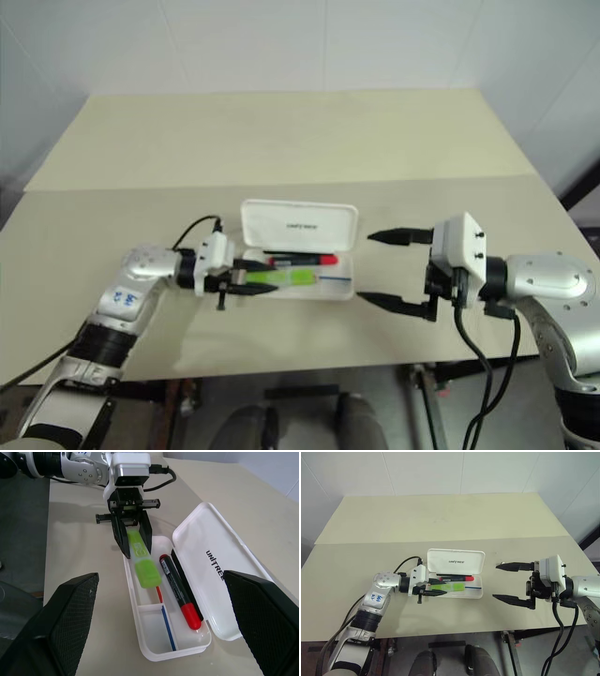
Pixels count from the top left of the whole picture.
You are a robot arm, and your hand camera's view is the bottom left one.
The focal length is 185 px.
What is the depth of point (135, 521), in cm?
29.8
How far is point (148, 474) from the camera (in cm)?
22.6
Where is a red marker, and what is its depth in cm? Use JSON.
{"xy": [180, 592], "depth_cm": 26.6}
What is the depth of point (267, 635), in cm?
6.7
